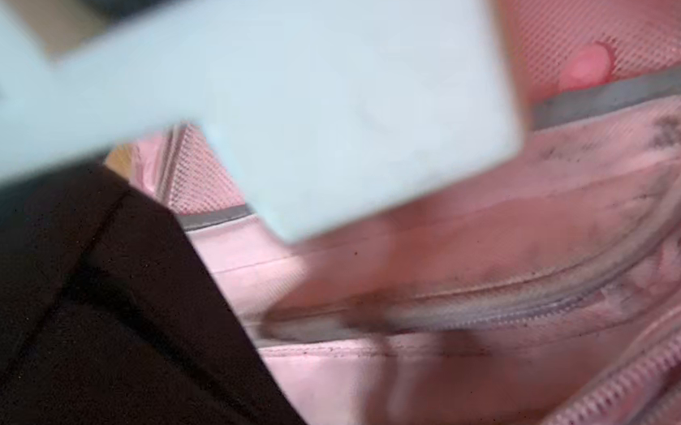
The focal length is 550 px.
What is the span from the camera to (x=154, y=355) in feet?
0.33

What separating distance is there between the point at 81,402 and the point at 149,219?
0.112ft

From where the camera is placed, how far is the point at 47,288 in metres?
0.09

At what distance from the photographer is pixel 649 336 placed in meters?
0.08

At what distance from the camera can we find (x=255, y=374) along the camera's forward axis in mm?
114

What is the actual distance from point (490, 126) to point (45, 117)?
3.5 cm

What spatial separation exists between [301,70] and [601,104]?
0.355 ft

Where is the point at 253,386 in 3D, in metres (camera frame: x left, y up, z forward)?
(0.016, -0.032, 0.112)

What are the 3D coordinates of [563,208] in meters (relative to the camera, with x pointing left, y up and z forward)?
(-0.054, 0.001, 0.125)

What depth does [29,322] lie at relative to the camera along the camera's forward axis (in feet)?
0.29

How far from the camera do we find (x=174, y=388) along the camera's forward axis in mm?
99

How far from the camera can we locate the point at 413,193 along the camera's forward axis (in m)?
0.05

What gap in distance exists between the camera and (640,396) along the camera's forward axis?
7.9 cm

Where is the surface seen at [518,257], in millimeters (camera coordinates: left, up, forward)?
(-42, -10, 124)

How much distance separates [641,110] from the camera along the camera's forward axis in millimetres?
122

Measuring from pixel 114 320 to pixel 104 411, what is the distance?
14 millimetres

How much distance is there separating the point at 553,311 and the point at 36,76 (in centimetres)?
10.1
